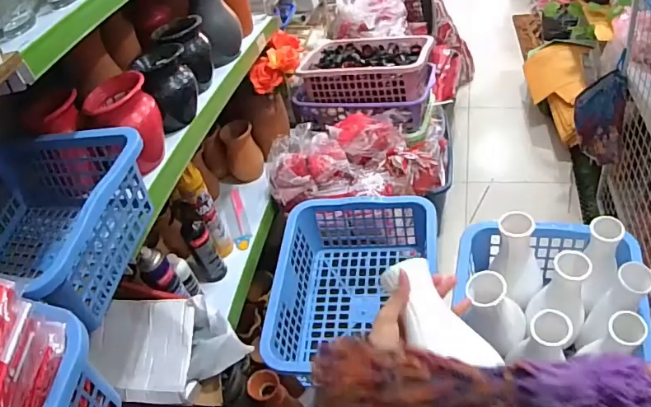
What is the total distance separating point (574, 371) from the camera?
42.0 centimetres

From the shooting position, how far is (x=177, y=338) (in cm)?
85.2

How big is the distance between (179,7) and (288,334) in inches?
31.03

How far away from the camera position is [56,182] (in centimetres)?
83.2

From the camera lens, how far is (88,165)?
0.804 m

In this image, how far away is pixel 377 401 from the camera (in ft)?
1.306

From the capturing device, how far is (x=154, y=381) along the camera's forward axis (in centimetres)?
80.4

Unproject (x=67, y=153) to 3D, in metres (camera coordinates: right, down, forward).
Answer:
(-0.459, -0.075, 0.801)

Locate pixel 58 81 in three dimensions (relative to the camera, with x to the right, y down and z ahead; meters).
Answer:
(-0.507, -0.205, 0.823)

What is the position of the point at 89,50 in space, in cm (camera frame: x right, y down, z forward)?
(-47.7, -27.8, 88.4)

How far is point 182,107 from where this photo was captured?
3.266 feet

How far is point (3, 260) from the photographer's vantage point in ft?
2.635

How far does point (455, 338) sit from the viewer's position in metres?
0.494
